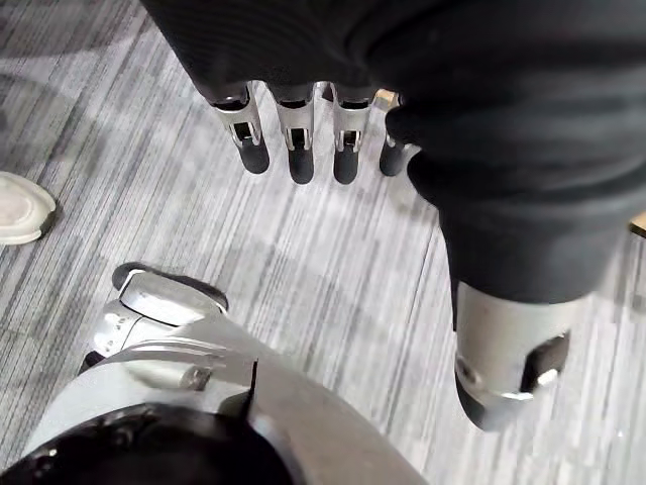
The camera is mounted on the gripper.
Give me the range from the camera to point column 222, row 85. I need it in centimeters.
Roughly 10.5 cm from the viewpoint.
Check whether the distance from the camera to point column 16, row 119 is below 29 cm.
No
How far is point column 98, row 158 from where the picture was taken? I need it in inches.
20.9 in.
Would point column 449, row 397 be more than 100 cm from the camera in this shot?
No
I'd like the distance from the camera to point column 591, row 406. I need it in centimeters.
Around 68.9 cm.
